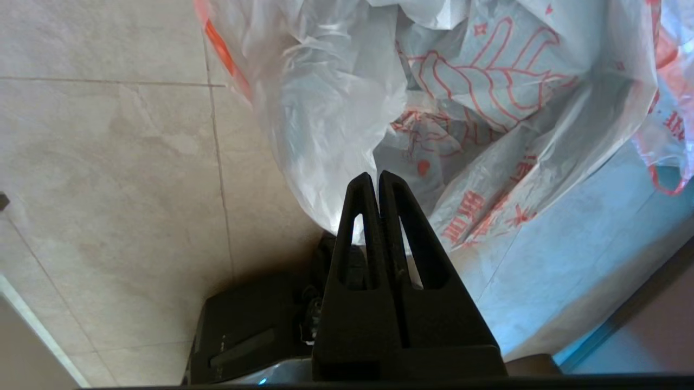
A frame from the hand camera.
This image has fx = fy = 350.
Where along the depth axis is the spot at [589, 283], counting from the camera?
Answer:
98.1cm
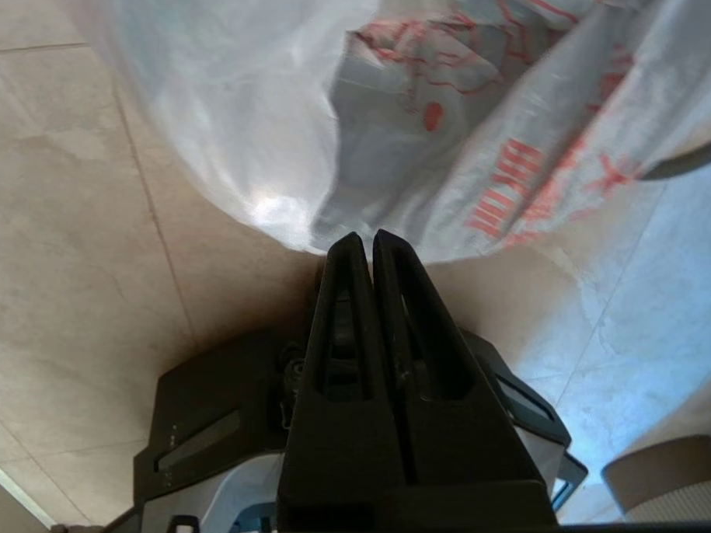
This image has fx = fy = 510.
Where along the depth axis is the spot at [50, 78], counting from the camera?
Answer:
41.9cm
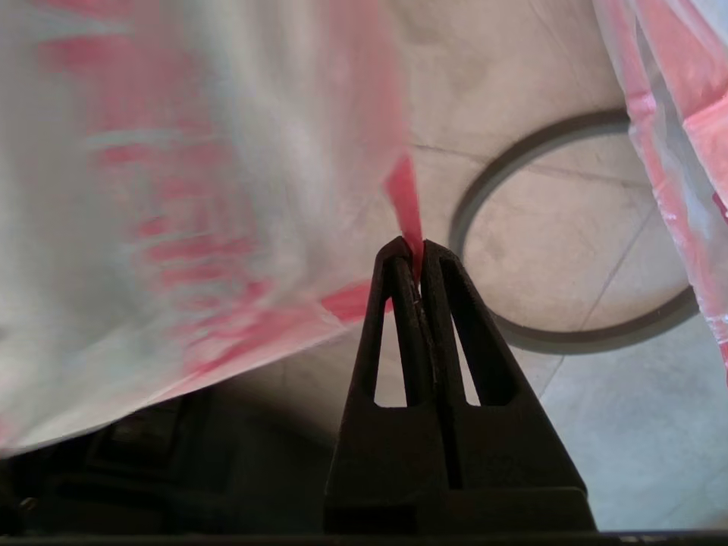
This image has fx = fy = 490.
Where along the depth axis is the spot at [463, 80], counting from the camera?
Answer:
34.2cm
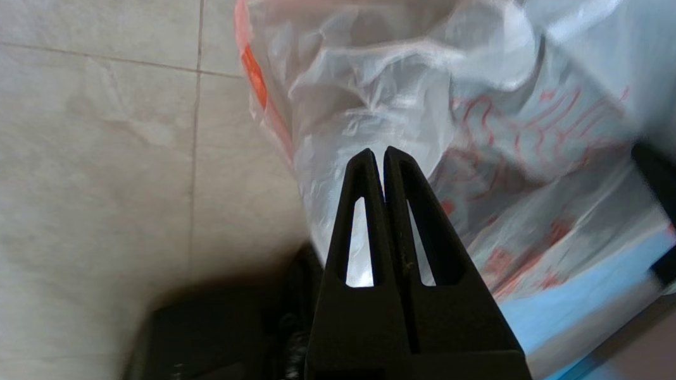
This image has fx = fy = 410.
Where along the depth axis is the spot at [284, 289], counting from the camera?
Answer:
64.3cm
